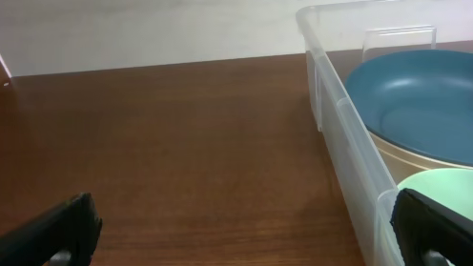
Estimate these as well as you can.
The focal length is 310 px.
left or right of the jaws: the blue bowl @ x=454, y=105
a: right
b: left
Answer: a
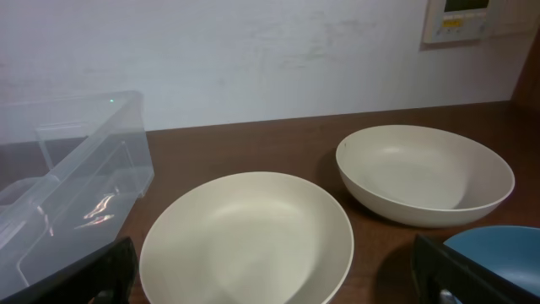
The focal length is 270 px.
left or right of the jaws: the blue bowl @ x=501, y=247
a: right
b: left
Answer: a
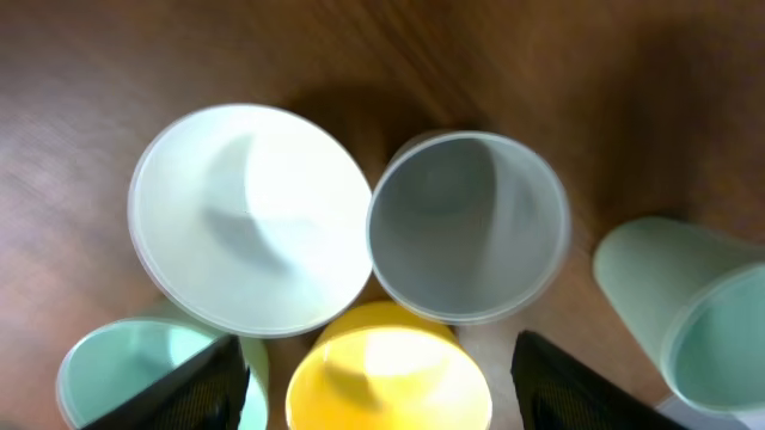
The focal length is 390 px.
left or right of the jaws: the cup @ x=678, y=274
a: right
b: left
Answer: a
